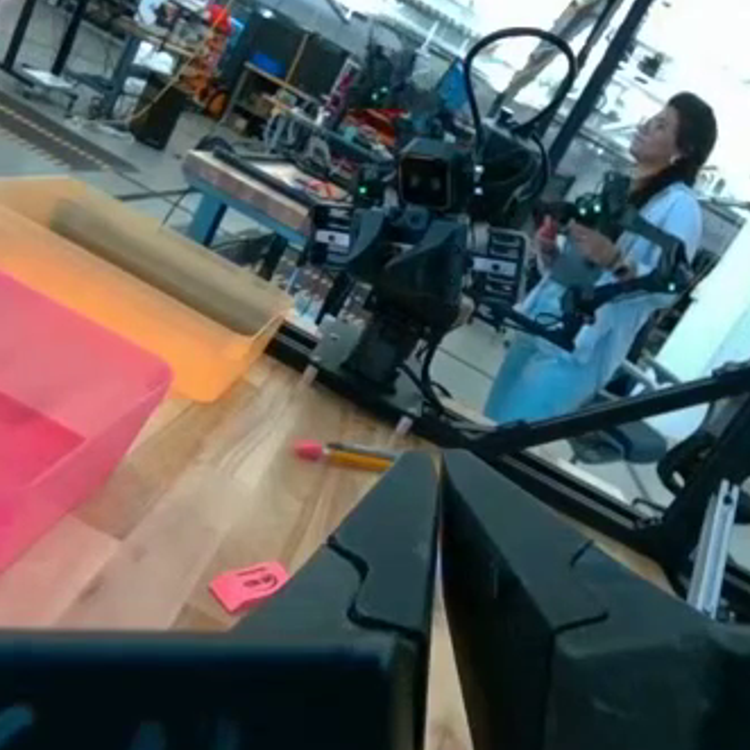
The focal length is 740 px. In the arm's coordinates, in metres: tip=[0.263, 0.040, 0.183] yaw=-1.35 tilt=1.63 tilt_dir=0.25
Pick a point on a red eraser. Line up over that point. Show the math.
Red eraser: at (243, 587)
Where the gripper would land: below the image
Gap right in the image ~ 0.007 m
Gap up in the image ~ 0.246 m
Image right, in the arm's axes = (cos(yaw), sin(yaw)) = (cos(-1.35), sin(-1.35)) = (0.219, -0.976)
Image up, in the arm's axes = (-sin(yaw), cos(yaw)) = (0.976, 0.219)
Move = gap right * image right + gap up * image up = 0.007 * (0.219, -0.976) + 0.246 * (0.976, 0.219) = (0.242, 0.047) m
Target = tip + move = (0.263, 0.040) + (0.242, 0.047) = (0.505, 0.087) m
Length of the move = sqrt(0.242**2 + 0.047**2) = 0.247 m
Already lined up (within 0.02 m)? 0.247 >= 0.02, so no
